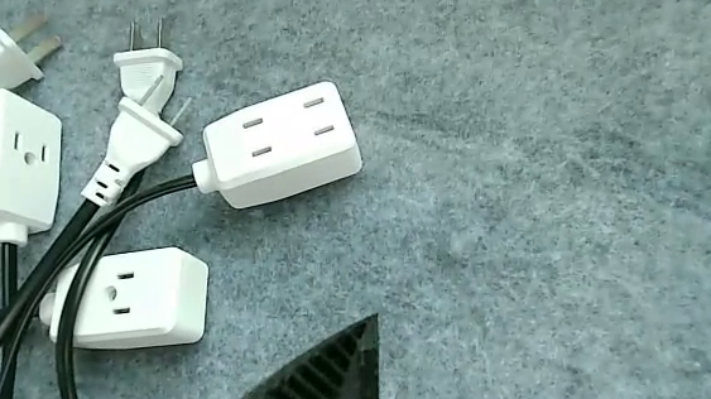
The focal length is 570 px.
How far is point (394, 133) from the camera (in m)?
0.205
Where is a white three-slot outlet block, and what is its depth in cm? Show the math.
Position in the image: (279, 145)
Endpoints: (203, 173), (350, 124)
Apparent span = √((350 − 203)² + (173 − 124)²) = 155 px
Physical span ≈ 5.1 cm
Depth = focal length × physical span ÷ apparent span = 570 × 5.1 ÷ 155 = 18.8 cm
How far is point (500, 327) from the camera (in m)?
0.180
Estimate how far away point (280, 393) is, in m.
0.101
